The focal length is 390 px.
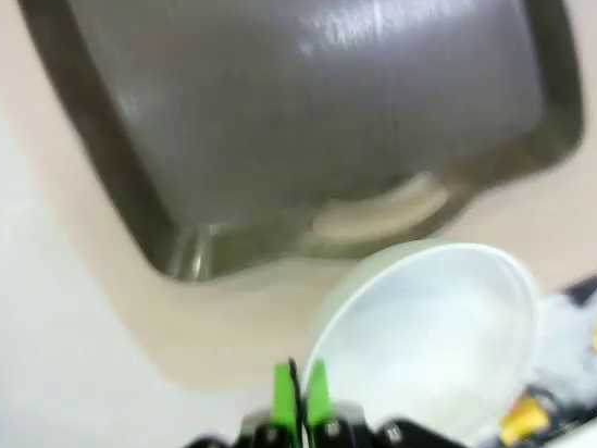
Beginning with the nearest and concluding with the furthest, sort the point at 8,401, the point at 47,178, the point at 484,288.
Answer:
1. the point at 484,288
2. the point at 47,178
3. the point at 8,401

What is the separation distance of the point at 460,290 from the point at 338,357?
0.06m

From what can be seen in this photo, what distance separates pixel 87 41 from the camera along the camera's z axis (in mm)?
179

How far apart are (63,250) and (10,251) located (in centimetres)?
4.8

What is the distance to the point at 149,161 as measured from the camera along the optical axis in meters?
0.21

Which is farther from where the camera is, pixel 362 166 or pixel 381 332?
pixel 362 166

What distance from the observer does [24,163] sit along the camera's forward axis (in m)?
0.21

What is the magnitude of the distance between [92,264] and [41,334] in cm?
9.9

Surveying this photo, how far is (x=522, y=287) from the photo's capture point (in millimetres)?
146

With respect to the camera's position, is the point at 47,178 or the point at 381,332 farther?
the point at 47,178

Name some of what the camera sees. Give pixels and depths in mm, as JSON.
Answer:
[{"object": "shallow round white bowl", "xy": [433, 328], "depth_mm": 159}]

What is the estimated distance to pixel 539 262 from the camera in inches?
11.57

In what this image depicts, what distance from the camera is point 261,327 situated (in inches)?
11.23

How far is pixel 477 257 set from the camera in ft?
0.47

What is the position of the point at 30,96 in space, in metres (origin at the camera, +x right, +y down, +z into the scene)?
(-0.159, -0.078, 0.190)

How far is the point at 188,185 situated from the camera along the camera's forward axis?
0.22 metres

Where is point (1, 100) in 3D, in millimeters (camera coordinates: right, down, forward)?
(-182, -78, 187)

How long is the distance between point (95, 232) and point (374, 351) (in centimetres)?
19.0
